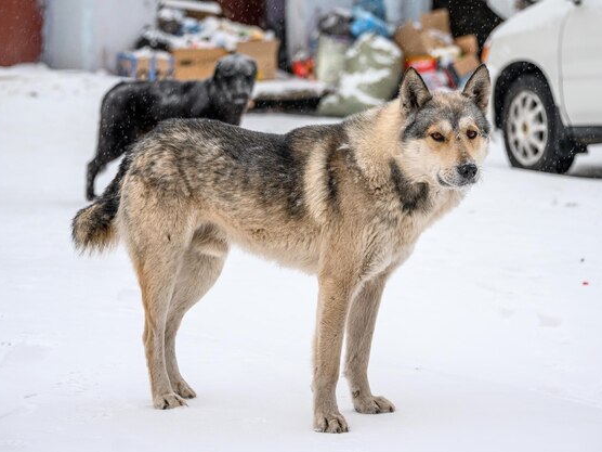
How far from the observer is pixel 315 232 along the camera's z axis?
4453mm

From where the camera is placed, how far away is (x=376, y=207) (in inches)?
171

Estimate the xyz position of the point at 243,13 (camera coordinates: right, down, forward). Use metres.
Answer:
(-0.99, -3.61, 17.56)

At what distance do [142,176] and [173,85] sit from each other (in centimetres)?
541

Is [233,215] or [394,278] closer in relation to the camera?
[233,215]

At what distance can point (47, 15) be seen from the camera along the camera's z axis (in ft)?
49.3

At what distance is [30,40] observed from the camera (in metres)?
15.0

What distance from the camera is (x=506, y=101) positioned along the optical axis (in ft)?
34.8

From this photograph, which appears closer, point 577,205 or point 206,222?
point 206,222

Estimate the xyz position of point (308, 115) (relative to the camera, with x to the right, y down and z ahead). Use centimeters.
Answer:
(10, -162, 1512)

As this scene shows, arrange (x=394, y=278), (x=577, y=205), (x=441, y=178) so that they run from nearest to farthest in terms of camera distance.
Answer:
(x=441, y=178), (x=394, y=278), (x=577, y=205)

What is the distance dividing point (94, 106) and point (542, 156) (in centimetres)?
622

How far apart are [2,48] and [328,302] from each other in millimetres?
11701

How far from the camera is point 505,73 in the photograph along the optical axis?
10715 millimetres

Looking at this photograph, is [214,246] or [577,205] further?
[577,205]

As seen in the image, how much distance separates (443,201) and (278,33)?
1332 centimetres

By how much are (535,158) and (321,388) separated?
6667 millimetres

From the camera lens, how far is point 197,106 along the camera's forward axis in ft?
32.3

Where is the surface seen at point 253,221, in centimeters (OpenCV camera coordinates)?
(-21, -2, 459)

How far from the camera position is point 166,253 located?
4.58 meters

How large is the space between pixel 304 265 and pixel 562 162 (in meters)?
6.40

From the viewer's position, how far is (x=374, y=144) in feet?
14.7

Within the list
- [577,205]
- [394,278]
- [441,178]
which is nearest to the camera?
[441,178]
